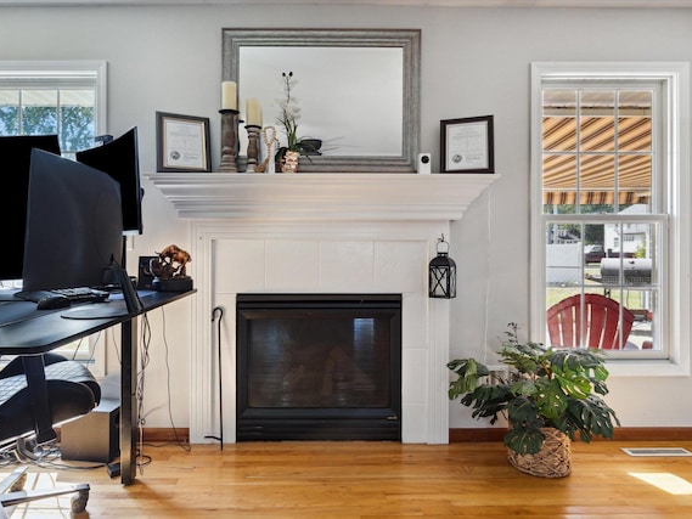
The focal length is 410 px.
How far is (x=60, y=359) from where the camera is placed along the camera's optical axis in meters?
1.80

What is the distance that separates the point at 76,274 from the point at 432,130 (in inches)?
75.6

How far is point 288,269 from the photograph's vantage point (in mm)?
2317

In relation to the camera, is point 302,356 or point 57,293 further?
point 302,356

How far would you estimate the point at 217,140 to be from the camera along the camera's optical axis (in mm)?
2346

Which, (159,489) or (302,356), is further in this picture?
(302,356)

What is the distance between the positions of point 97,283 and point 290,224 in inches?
47.5

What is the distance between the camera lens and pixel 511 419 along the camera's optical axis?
6.45 feet

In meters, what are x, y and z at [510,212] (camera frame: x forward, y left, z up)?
(2.39, -0.94, 0.27)

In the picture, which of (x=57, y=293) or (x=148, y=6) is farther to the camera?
(x=148, y=6)

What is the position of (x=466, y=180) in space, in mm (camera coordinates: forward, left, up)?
(2141, -619, 407)

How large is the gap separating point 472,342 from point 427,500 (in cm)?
90

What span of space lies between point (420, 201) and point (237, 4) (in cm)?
151

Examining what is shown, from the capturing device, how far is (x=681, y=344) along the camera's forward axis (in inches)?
93.7

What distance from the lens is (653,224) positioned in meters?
2.44

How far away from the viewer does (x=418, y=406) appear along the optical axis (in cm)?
232

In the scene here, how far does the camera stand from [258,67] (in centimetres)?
233

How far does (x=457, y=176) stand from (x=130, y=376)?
1.82m

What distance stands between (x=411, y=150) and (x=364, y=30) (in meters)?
0.72

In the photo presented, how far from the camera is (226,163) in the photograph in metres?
2.23

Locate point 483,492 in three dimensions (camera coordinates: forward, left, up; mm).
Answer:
(1845, -609, -1035)
